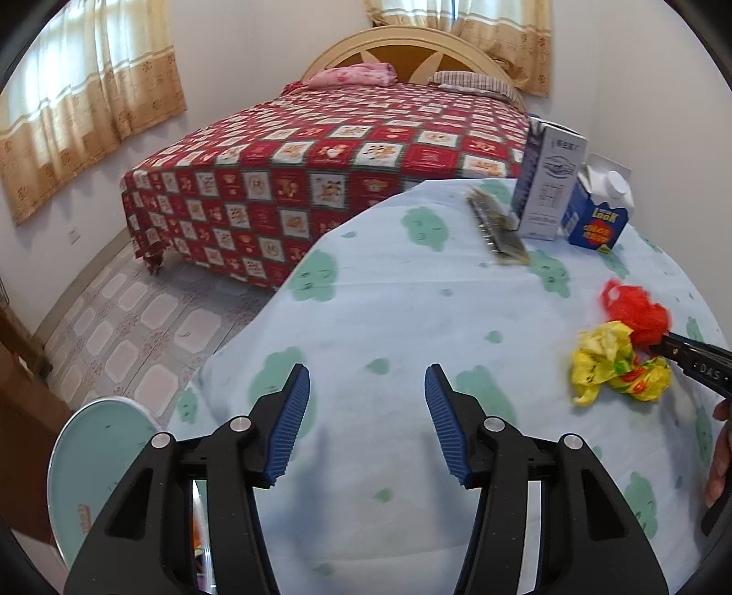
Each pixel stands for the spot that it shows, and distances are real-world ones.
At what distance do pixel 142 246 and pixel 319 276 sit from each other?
1.290 metres

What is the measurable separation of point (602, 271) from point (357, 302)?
272 millimetres

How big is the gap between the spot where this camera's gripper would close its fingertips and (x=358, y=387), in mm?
36

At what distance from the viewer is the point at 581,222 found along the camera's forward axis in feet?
0.804

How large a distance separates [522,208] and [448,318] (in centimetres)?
16.3

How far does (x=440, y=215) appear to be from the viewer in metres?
0.283

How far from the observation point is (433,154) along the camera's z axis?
18.00 inches

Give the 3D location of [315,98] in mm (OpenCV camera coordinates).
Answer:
(-283, -1123, 1255)

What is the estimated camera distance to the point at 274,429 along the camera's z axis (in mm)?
77

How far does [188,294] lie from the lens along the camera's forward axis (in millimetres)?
1090

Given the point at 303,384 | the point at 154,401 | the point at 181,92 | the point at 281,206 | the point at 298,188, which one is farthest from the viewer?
the point at 181,92

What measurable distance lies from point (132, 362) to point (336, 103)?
4.652 ft

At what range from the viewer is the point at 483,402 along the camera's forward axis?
0.157 m

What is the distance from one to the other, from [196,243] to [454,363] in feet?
3.258

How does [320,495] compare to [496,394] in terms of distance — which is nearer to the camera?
[320,495]

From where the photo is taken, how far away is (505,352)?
0.180m

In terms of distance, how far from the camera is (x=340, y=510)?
0.369 ft

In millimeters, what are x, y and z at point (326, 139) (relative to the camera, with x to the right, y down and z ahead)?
(-85, -348, 533)

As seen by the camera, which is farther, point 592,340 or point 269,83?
point 269,83

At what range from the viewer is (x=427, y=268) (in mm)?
231

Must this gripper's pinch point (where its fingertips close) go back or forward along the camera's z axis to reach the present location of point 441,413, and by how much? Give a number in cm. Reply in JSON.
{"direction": "back", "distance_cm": 3.6}

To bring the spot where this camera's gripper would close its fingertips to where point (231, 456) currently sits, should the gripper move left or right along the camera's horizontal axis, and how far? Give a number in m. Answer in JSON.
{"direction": "left", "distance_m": 0.036}

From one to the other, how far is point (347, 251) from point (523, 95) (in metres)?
2.422

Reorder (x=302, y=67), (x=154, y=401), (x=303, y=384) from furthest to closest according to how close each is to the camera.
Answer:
1. (x=302, y=67)
2. (x=154, y=401)
3. (x=303, y=384)

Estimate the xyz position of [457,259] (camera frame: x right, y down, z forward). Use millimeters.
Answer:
(81, -37, 241)

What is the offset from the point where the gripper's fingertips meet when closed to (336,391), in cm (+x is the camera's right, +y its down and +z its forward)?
(-1.8, 1.8, 3.0)

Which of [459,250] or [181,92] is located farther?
[181,92]
